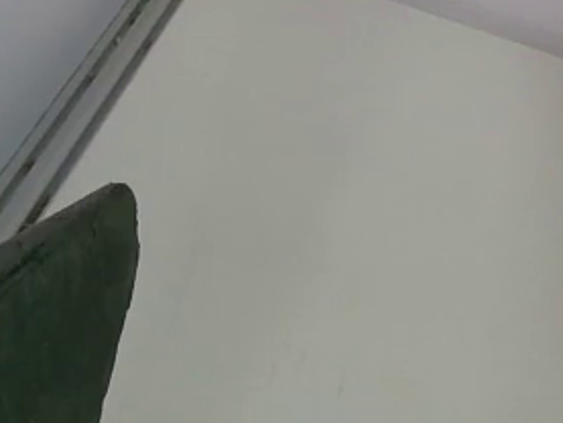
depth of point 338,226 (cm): 65
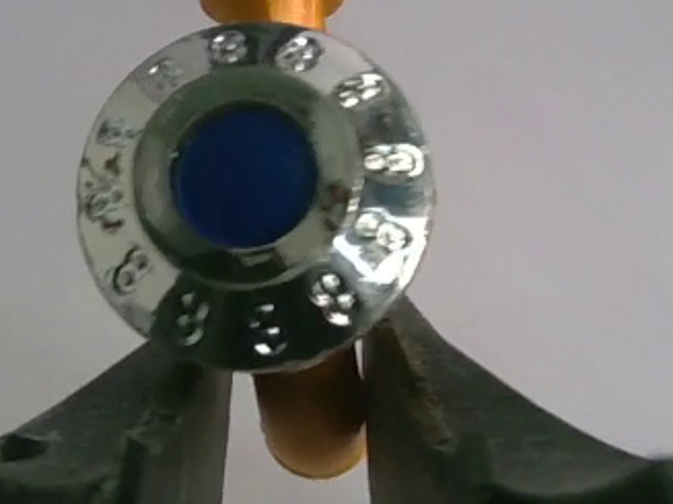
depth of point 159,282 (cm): 9
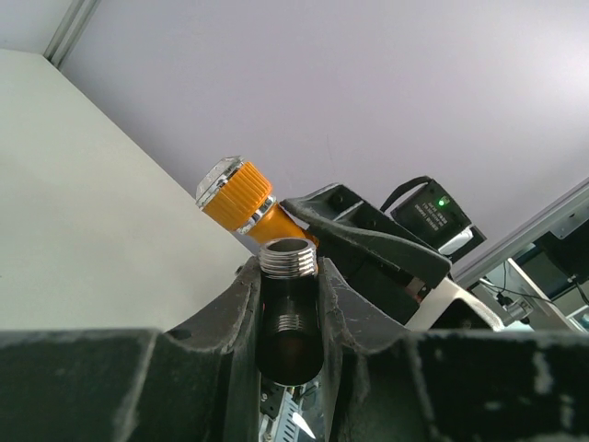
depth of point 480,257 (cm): 82
